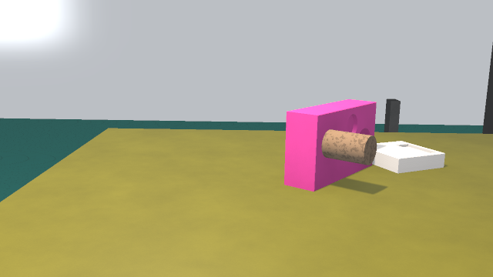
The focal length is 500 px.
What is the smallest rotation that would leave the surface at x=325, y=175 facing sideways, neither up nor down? ~0°
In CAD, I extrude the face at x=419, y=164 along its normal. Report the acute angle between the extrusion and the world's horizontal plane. ~0°
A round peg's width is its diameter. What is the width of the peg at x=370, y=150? ~2.8cm
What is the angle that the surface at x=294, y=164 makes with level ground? ~90°
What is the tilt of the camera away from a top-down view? ~78°
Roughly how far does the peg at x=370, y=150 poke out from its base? ~4.3cm
